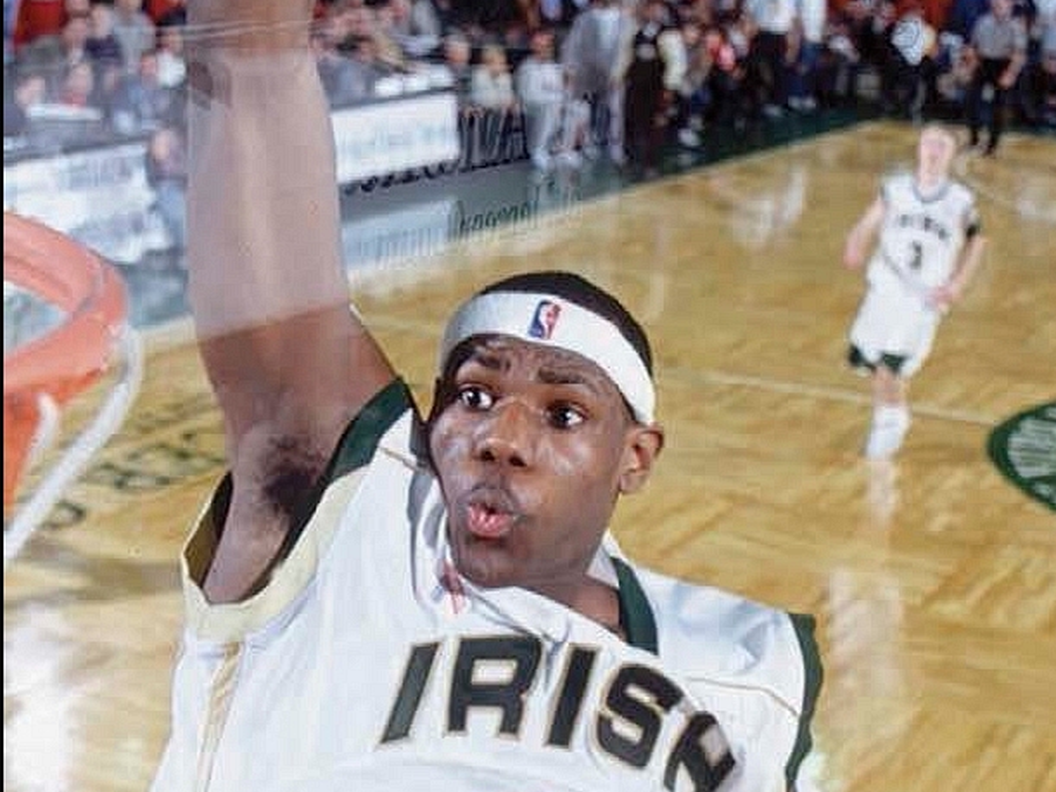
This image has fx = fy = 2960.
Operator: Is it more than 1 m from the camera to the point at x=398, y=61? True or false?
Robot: true
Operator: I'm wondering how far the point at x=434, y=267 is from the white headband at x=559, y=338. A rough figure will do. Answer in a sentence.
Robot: The direct distance between the white headband at x=559, y=338 and the point at x=434, y=267 works out to 0.1 m.
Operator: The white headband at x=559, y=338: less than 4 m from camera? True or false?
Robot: true
